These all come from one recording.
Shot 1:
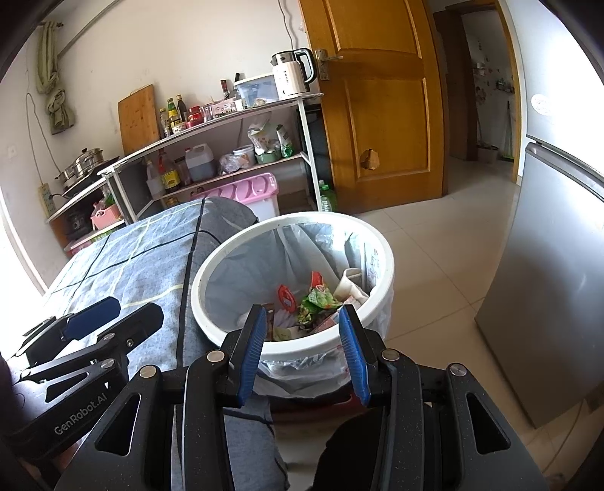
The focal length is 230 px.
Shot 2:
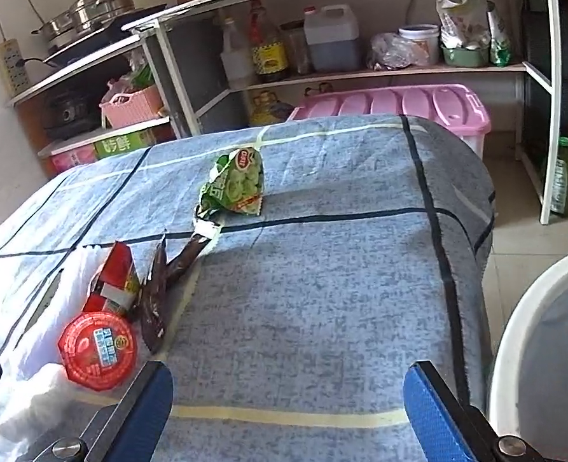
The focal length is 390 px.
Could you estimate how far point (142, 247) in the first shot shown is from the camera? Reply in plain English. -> Looking through the camera, point (142, 247) in the first shot shown is about 15.7 inches away.
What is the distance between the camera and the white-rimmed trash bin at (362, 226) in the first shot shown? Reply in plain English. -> The photo places the white-rimmed trash bin at (362, 226) in the first shot shown at a depth of 11.9 inches.
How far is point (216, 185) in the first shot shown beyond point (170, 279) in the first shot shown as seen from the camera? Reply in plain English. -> Subtracting the depth of point (170, 279) in the first shot shown from that of point (216, 185) in the first shot shown gives 42.1 inches.
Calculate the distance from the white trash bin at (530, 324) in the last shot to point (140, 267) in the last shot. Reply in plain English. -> The direct distance between the white trash bin at (530, 324) in the last shot and point (140, 267) in the last shot works out to 10.6 inches.
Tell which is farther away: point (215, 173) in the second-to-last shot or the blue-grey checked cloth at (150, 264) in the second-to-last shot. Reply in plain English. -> From the camera's viewpoint, the farther of point (215, 173) in the second-to-last shot and the blue-grey checked cloth at (150, 264) in the second-to-last shot is point (215, 173) in the second-to-last shot.
